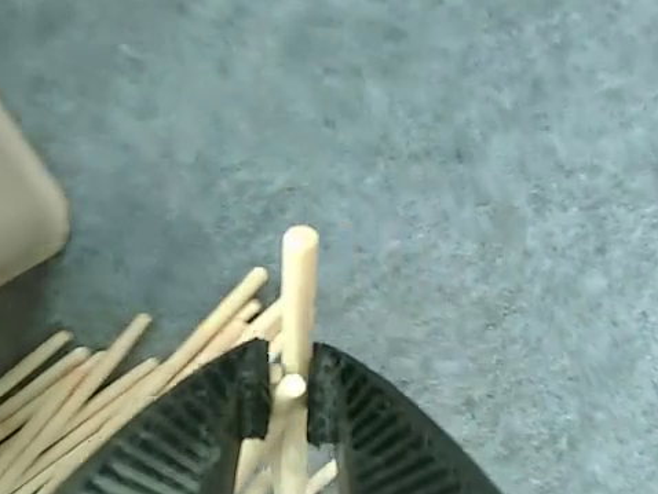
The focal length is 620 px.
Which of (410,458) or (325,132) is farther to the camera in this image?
(325,132)

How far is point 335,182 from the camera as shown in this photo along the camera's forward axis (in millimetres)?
206

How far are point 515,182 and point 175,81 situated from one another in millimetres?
115

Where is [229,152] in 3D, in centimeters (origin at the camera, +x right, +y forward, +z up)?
(-3.4, 20.8, 3.2)

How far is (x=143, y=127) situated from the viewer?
0.209m

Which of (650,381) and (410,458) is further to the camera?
(650,381)

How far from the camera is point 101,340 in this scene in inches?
9.19

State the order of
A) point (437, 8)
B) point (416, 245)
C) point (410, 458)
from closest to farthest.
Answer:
point (410, 458)
point (437, 8)
point (416, 245)

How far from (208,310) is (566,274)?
0.406 feet

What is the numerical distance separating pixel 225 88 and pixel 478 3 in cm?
8.3

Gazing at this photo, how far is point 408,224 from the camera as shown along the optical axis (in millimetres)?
207

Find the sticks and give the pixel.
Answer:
(298, 281)

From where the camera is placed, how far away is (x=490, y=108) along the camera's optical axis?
0.634ft

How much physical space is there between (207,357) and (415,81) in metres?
0.118

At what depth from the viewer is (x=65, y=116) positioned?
212 mm

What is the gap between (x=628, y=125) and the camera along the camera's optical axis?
0.621 feet

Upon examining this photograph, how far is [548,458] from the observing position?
22.1cm

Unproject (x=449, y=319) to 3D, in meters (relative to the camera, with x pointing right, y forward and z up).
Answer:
(0.041, 0.214, -0.025)
